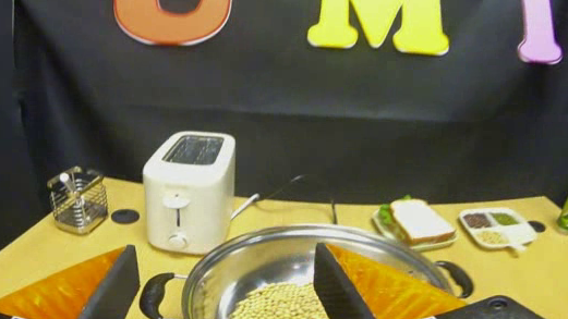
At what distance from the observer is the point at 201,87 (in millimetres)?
715

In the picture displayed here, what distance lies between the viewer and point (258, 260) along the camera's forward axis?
383 mm

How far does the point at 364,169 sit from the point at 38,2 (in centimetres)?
90.3

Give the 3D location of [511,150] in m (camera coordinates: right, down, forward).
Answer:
(0.613, 0.005, 0.792)

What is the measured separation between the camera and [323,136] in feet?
2.531

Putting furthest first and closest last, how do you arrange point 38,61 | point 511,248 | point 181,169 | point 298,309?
1. point 38,61
2. point 511,248
3. point 181,169
4. point 298,309

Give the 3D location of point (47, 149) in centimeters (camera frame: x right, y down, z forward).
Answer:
(-58.2, -0.4, 72.4)

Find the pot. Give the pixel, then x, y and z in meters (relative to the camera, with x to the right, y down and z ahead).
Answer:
(294, 313), at (0.017, 0.191, 0.347)

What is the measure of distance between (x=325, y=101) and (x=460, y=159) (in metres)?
0.395

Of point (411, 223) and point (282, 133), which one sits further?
point (282, 133)

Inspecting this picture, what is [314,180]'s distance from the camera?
2.648 feet

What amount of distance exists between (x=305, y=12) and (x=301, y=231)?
1.763 feet

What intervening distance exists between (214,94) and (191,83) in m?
0.057

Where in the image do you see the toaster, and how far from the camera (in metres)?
[188, 191], 0.461 metres

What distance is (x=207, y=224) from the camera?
494 mm

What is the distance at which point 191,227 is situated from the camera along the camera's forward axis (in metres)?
0.485

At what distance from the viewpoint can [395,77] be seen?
2.429ft

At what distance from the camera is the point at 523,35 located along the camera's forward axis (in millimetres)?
686

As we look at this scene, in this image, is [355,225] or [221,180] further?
[355,225]
